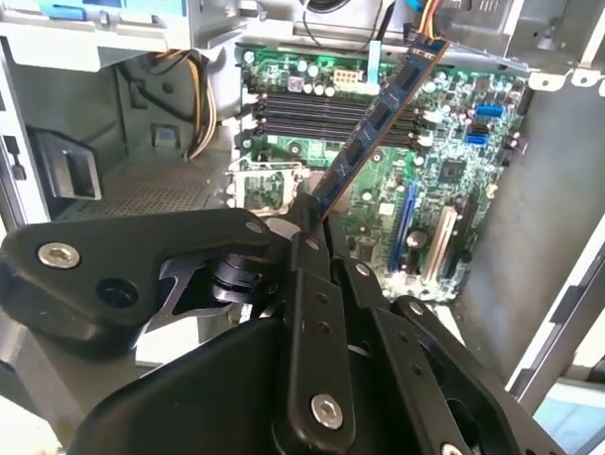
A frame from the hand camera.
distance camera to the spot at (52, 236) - 7.2 centimetres
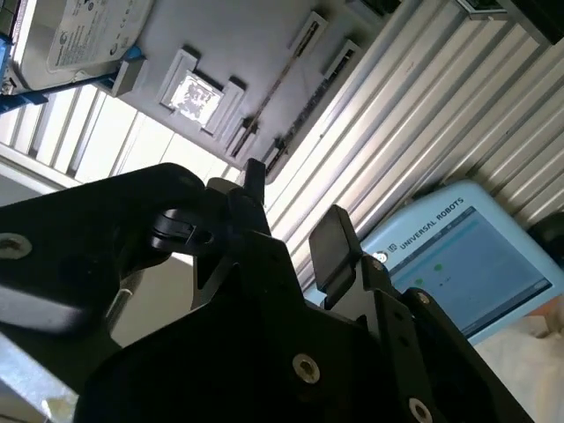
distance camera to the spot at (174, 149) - 35.6 centimetres
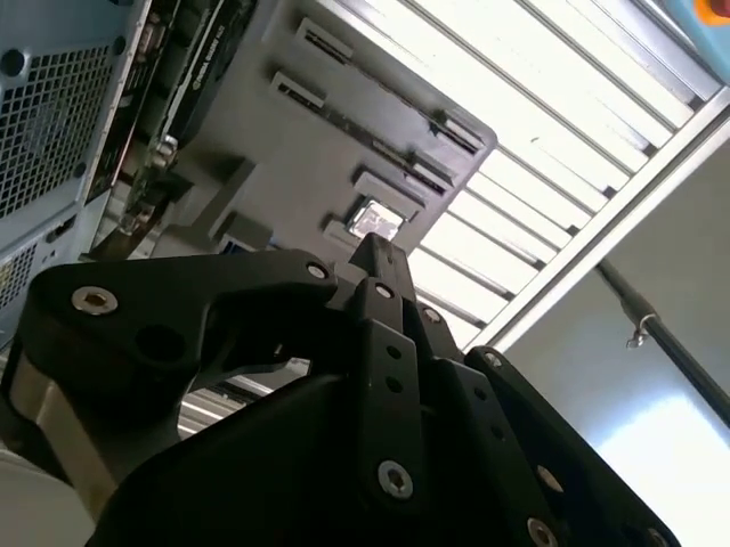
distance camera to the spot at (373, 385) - 7.8 centimetres
